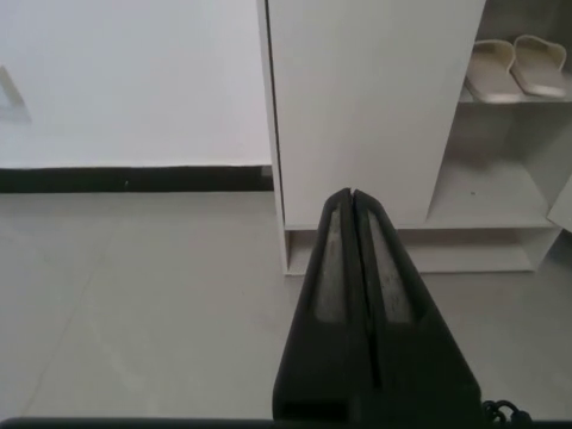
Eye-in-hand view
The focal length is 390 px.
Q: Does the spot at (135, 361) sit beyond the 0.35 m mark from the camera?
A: yes
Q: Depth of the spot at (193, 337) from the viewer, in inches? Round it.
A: It's 26 in away.
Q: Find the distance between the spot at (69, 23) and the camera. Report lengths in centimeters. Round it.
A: Maybe 70 cm.
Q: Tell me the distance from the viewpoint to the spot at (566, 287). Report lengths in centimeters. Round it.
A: Its depth is about 69 cm.
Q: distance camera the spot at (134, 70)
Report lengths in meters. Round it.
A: 0.75 m, roughly.
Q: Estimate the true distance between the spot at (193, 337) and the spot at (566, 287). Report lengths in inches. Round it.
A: Around 27 in.
